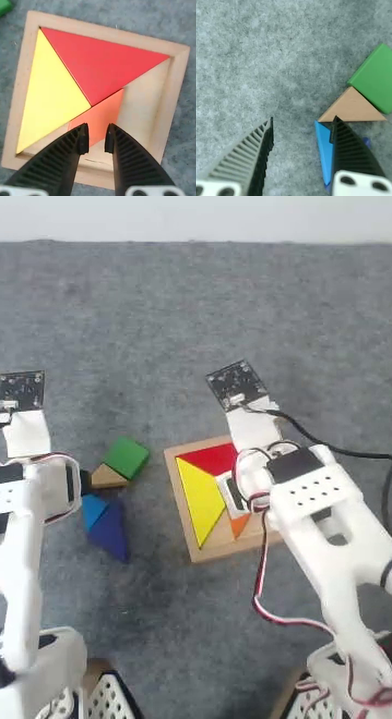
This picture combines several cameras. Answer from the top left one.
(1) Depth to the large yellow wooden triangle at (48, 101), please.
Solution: The depth is 15.1 centimetres.
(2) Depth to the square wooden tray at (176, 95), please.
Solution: The depth is 15.2 centimetres.
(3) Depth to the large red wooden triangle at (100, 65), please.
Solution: The depth is 14.7 centimetres.
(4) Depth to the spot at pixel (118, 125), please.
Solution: The depth is 15.5 centimetres.
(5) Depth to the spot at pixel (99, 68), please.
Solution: The depth is 14.7 centimetres.
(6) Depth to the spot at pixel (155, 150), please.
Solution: The depth is 15.6 centimetres.
